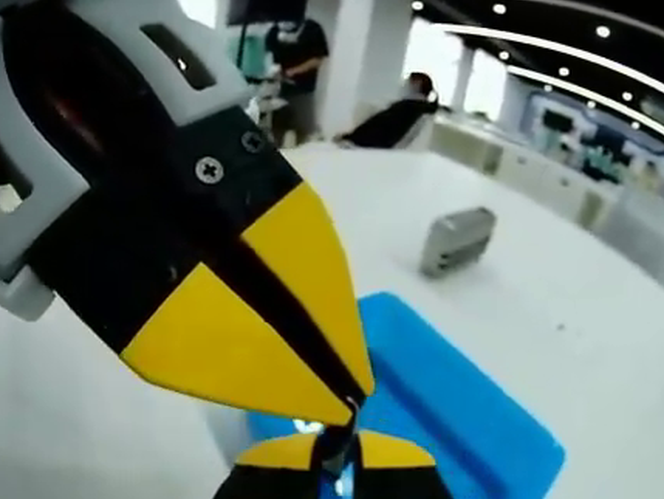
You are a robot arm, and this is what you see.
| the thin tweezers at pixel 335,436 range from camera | 3 in |
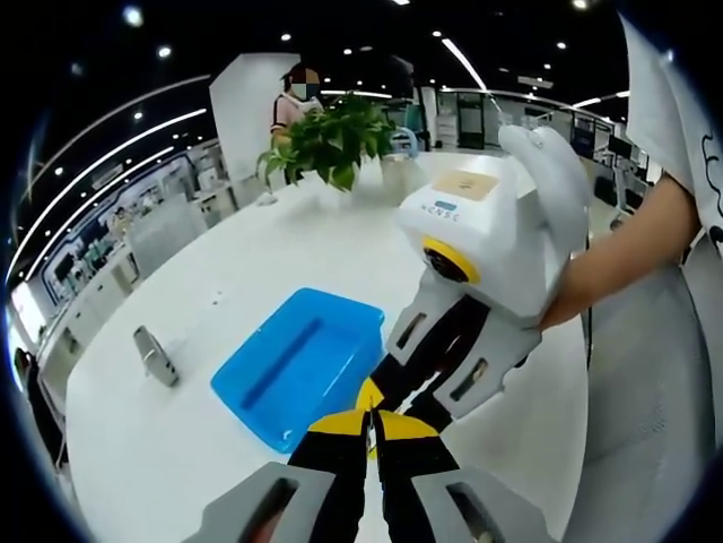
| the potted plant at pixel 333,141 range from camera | 18 in |
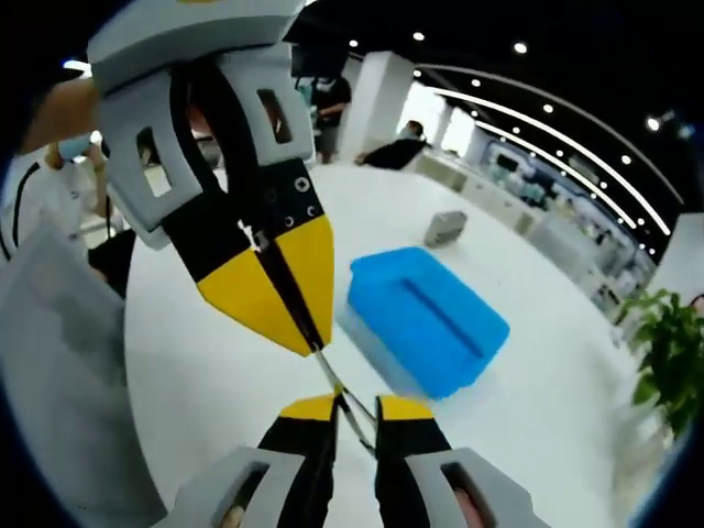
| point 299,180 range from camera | 3 in |
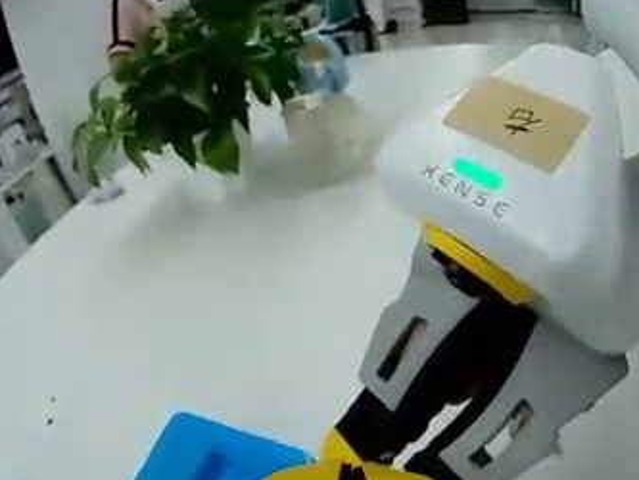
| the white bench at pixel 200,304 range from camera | 18 in |
